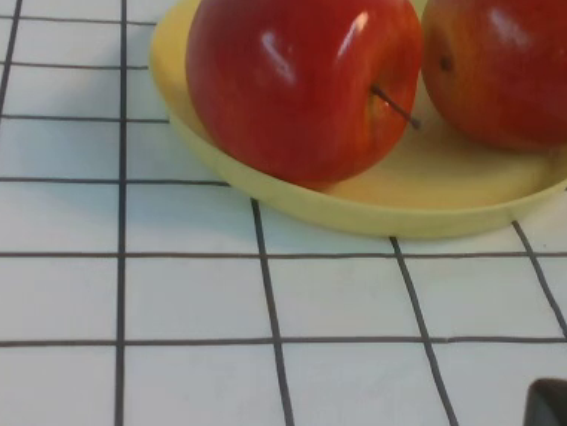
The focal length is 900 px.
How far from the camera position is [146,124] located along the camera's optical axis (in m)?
0.363

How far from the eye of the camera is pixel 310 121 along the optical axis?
297 mm

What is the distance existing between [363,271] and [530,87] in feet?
0.291

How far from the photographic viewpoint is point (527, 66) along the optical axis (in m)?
0.321

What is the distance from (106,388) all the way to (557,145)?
19.6cm

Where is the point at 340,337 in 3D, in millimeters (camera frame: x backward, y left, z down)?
(-284, -18, 40)

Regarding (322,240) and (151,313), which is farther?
(322,240)

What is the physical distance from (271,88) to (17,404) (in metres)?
0.126

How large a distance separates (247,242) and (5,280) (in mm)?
83

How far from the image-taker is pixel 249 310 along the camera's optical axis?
0.948 ft

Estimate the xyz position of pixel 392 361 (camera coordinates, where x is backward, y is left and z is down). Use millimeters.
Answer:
(-279, -34, 46)

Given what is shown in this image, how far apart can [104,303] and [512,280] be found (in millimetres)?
140

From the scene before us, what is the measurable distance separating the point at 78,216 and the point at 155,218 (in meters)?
0.027

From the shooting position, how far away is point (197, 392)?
0.261 m

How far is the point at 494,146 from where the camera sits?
35.9cm

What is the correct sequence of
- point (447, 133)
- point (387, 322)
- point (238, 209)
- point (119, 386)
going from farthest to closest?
point (447, 133), point (238, 209), point (387, 322), point (119, 386)

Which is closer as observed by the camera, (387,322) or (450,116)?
(387,322)

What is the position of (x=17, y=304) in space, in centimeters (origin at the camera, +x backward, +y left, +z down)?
(-28.0, 8.4, 2.9)

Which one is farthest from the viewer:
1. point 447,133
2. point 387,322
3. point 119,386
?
point 447,133

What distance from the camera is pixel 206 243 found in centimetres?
31.2

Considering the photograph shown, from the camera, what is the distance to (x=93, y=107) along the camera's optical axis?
1.205ft

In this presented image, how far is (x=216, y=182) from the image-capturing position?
0.339 meters
